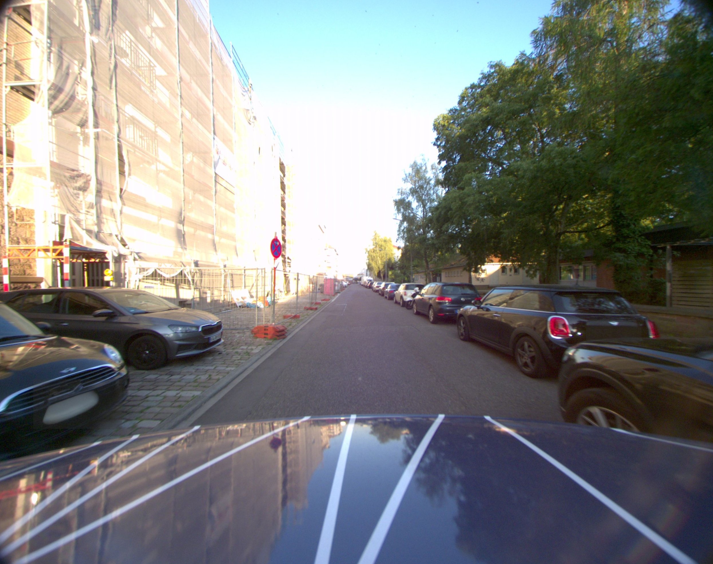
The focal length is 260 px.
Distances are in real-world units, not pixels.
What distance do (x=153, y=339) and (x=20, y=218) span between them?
673 centimetres

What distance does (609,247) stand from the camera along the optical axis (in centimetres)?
1133

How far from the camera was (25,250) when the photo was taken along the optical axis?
7069 millimetres

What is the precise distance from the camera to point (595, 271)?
917 inches

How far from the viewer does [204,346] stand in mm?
5129

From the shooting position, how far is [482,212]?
12981 mm

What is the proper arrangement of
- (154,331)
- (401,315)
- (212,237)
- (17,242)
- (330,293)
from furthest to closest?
(330,293) → (212,237) → (401,315) → (17,242) → (154,331)

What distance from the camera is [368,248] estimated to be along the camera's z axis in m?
77.9

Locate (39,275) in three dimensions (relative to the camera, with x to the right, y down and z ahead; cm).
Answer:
(-898, -17, 729)

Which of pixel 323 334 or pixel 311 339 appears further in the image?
pixel 323 334

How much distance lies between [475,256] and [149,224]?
55.6 feet

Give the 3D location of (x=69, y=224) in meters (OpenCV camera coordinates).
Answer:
(-8.93, -1.79, 8.01)

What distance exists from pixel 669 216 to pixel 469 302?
21.1 ft

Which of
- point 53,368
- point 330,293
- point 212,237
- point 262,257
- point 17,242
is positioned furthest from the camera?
point 330,293

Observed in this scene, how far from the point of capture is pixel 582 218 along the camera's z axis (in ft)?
61.5

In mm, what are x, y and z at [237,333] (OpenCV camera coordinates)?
(-3527, 1538, 7653)

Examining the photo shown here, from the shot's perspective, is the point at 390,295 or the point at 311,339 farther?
the point at 390,295

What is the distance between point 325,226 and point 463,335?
71948 millimetres

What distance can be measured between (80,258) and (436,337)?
10394 mm

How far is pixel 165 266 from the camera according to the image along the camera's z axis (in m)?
11.3

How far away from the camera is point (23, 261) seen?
6.27 metres

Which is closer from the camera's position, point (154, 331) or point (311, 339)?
point (154, 331)

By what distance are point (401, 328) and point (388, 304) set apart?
30.0 ft
